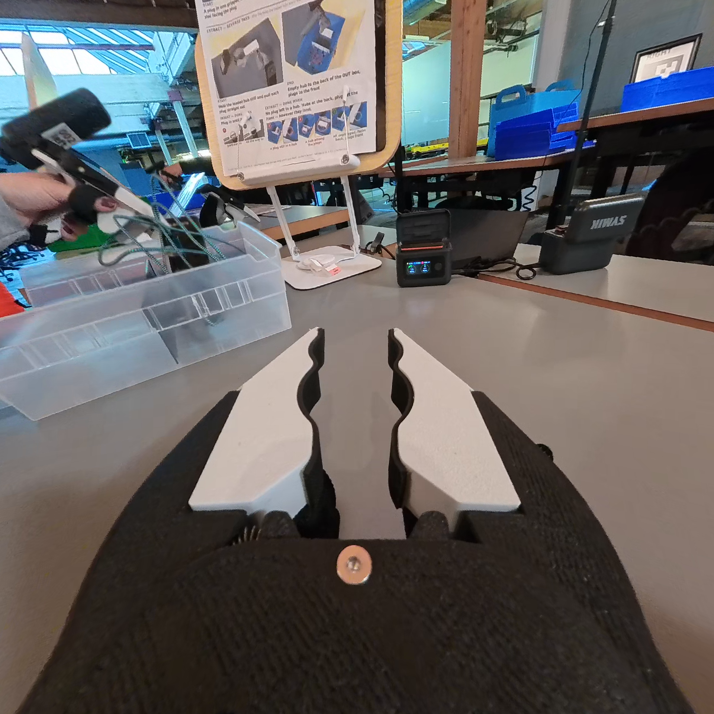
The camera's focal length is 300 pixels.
Q1. Which is further into the scene, point x=442, y=103 or point x=84, y=172? Reply in plain English.
A1. Ranking point x=442, y=103 and point x=84, y=172 by depth, the farther comes out as point x=442, y=103.

Q2. Determine whether point x=102, y=27 is positioned at a distance of less than 800 cm from the camera.
A2. yes

Q3. I need to know which is nearer the camera, point x=192, y=388 or point x=645, y=148. Reply in plain English.
A3. Of point x=645, y=148 and point x=192, y=388, the one nearer the lens is point x=192, y=388.

Q4. Camera distance of point x=493, y=258 (centimetres)? Reply in plain English.
A4. In this image, the depth of point x=493, y=258 is roughly 49.6 cm.

Q5. I'd like the distance from the camera to point x=437, y=73. Use centimetres. Reply in plain English.
A5. The z-distance from the camera to point x=437, y=73 is 382.5 cm.

Q6. Say how far point x=437, y=73 is from point x=442, y=103. Use centimetres. Reply in plain English.
A6. As the crow flies, point x=437, y=73 to point x=442, y=103 is 33.7 cm.

